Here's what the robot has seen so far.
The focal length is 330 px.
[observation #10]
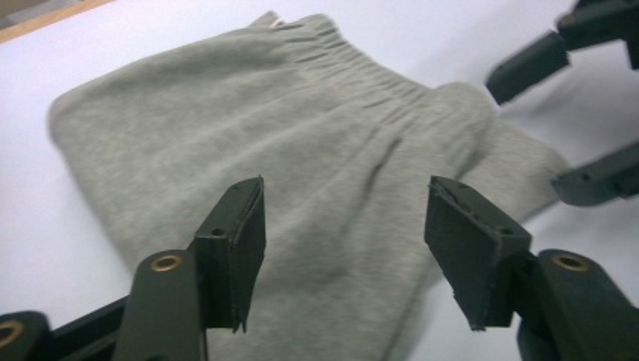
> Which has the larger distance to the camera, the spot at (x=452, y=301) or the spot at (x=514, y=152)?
spot at (x=514, y=152)
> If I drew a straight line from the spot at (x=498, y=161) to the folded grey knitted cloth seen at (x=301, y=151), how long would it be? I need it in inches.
4.4
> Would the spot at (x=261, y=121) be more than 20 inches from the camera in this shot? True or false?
False.
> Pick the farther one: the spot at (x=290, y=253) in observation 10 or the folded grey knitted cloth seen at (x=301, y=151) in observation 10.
folded grey knitted cloth seen at (x=301, y=151) in observation 10
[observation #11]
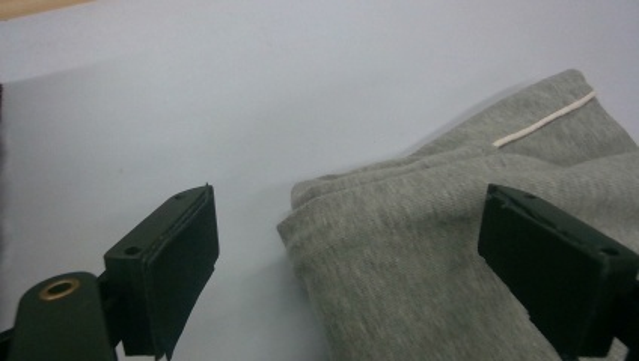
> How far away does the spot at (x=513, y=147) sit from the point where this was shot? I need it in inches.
6.5
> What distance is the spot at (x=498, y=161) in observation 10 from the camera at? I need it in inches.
7.3
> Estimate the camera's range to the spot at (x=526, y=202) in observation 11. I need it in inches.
3.3
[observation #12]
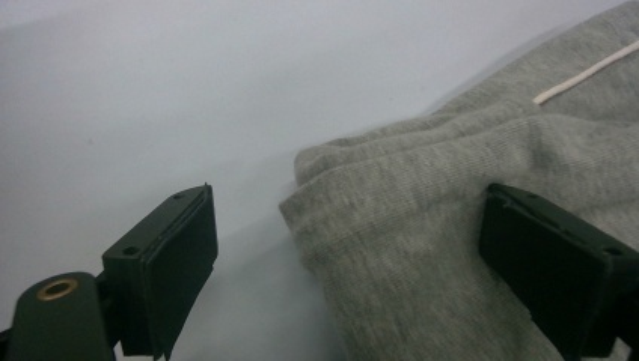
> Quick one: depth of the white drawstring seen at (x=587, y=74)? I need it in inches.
4.9
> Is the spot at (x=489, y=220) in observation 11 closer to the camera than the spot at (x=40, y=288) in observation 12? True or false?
False.
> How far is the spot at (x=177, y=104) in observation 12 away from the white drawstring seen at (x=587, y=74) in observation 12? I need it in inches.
6.7
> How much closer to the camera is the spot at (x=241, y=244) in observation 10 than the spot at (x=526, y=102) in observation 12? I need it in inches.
1.6
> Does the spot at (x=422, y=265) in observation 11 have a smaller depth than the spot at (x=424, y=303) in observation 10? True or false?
True.
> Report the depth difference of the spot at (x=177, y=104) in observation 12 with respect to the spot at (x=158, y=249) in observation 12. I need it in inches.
3.3
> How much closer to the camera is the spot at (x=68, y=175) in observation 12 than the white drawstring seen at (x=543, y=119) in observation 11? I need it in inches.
1.5
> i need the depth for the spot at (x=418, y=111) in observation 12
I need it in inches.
5.8
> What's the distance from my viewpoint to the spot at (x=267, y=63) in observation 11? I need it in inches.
8.3
